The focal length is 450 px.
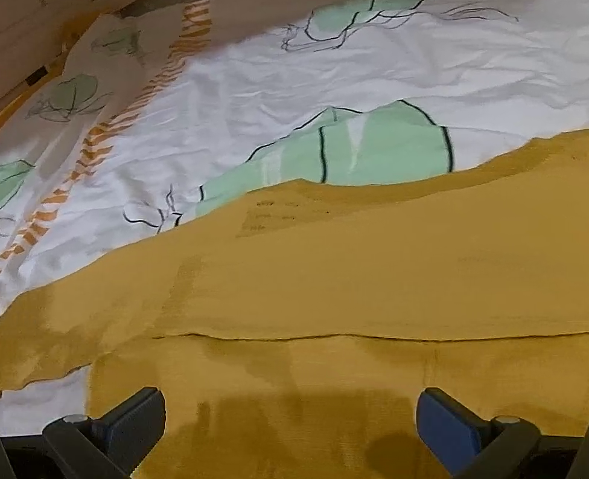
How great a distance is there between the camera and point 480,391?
0.17 metres

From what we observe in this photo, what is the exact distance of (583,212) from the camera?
20.8 cm

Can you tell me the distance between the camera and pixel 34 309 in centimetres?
36.8

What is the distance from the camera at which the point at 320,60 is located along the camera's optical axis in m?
0.58

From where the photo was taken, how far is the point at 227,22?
92.6 cm

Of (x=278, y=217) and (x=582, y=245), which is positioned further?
(x=278, y=217)

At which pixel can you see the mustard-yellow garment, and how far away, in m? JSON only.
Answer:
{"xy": [439, 282], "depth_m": 0.218}

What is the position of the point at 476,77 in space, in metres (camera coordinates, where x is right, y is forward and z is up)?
(0.164, 0.371, 0.151)

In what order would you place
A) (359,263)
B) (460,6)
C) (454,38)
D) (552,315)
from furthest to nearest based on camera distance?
(460,6) > (454,38) > (359,263) > (552,315)

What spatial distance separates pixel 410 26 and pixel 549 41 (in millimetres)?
192

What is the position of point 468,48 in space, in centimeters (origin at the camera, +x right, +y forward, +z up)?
(17.9, 41.9, 20.4)

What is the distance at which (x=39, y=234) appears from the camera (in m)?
0.53

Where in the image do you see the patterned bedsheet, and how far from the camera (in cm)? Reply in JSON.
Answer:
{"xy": [348, 58], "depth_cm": 54.1}

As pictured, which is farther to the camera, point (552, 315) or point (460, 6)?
point (460, 6)

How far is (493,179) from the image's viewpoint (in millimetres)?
263

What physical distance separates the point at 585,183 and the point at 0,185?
32.24 inches

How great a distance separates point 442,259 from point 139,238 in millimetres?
286

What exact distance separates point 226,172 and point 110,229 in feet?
0.46

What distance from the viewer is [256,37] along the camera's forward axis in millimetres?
809
